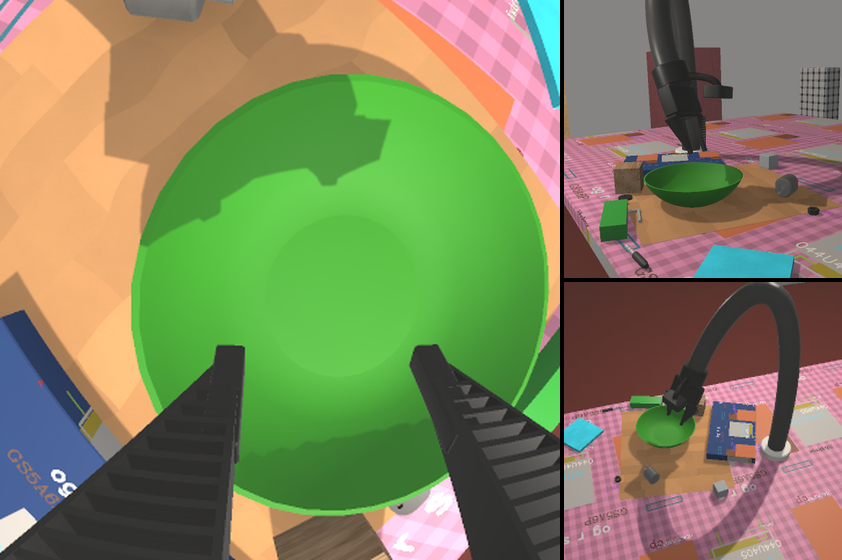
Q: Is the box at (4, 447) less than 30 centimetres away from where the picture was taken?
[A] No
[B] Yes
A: B
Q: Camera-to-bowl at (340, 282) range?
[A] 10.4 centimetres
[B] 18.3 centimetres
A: B
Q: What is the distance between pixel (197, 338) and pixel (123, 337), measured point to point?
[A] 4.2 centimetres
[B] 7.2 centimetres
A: A
